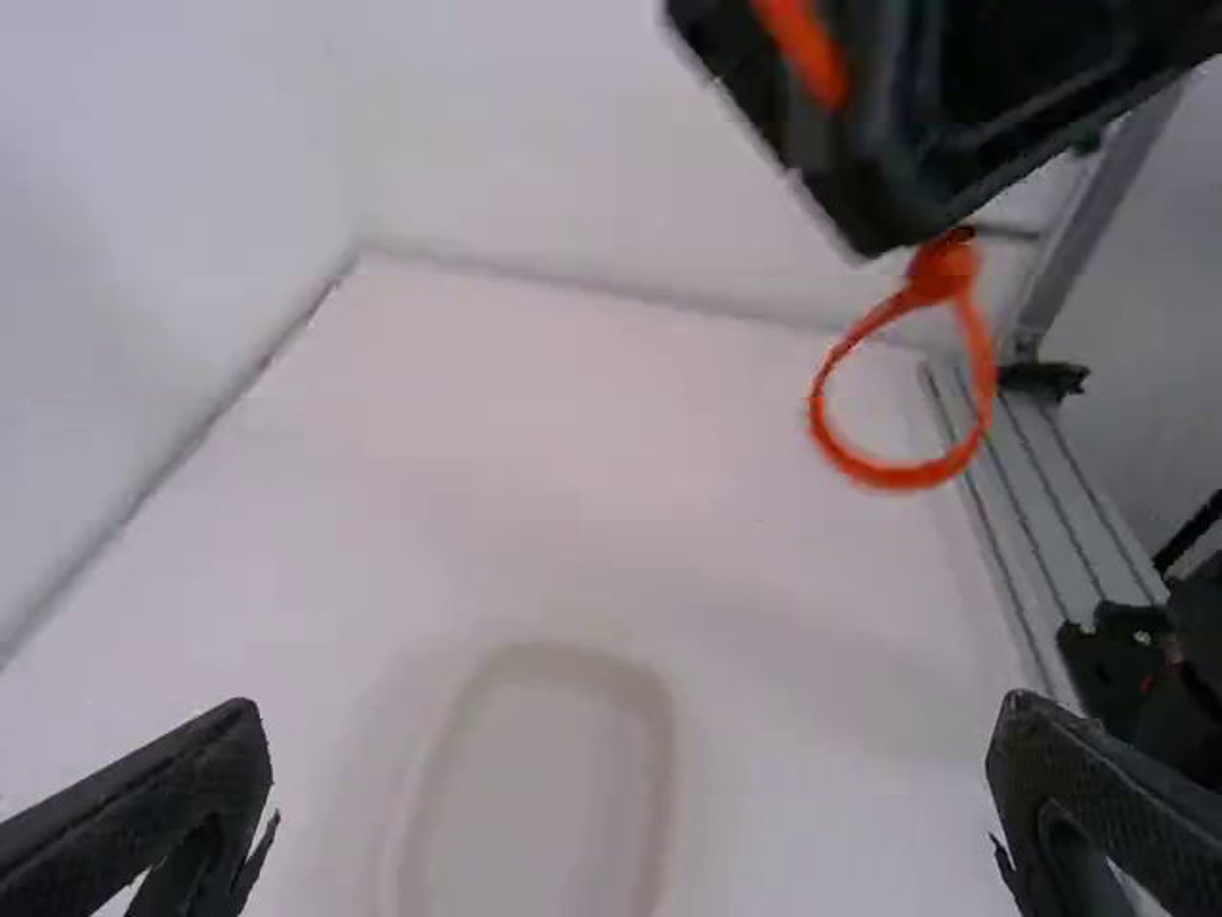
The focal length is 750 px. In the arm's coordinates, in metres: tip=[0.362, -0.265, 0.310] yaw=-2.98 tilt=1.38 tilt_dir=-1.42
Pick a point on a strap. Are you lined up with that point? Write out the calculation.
Strap: pixel (944, 268)
Going straight down, the gripper lands: below the image
Gap right in the image ≈ 0.039 m
Gap up in the image ≈ 0.041 m
Image right, in the arm's axes = (cos(yaw), sin(yaw)) = (cos(-2.98), sin(-2.98)) = (-0.987, -0.161)
Image up, in the arm's axes = (-sin(yaw), cos(yaw)) = (0.161, -0.987)
Move = gap right * image right + gap up * image up = 0.039 * (-0.987, -0.161) + 0.041 * (0.161, -0.987) = (-0.032, -0.047) m
Goal = tip + move = (0.362, -0.265) + (-0.032, -0.047) = (0.330, -0.312) m
Length of the move = sqrt((-0.032)^2 + (-0.047)^2) = 0.057 m
Lined up (within 0.02 m)? 0.057 >= 0.02, so no
